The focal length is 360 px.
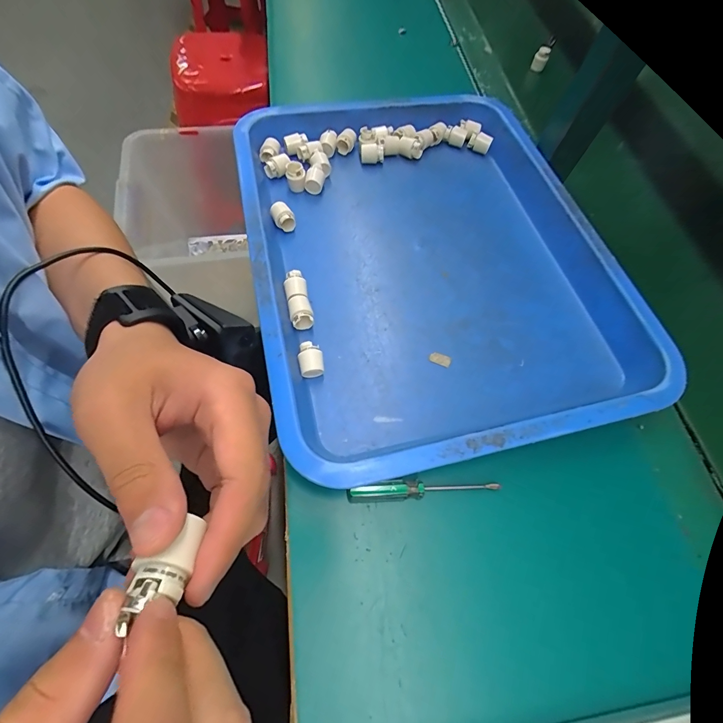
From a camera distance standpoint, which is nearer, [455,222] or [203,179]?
[455,222]

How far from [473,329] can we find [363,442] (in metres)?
0.15

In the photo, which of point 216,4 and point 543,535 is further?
point 216,4

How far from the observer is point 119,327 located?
191 mm

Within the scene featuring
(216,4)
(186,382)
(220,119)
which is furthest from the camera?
(216,4)

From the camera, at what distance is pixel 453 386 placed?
0.31 m

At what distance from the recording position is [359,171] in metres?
0.43

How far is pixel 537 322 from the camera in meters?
0.35

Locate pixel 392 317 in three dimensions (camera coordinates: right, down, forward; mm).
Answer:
(29, -41, 335)

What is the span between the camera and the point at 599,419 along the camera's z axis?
0.902 ft

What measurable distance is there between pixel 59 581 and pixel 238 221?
45.73 inches

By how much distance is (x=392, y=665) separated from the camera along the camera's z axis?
22.9 cm

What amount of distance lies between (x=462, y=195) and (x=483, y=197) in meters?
0.02

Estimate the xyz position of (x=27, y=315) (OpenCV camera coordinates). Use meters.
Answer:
(-0.201, -0.027, 0.214)

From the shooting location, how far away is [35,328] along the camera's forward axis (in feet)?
0.72

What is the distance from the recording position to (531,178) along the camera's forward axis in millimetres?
431

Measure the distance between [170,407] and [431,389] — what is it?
215 mm

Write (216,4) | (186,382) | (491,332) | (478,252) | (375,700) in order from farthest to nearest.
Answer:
(216,4)
(478,252)
(491,332)
(375,700)
(186,382)

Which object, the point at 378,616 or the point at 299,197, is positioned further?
the point at 299,197

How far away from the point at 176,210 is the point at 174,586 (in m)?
1.32

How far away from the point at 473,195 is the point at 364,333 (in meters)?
0.24

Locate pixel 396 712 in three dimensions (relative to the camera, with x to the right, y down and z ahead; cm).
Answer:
(2.1, 21.6, 21.9)

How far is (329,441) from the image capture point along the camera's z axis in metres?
0.29
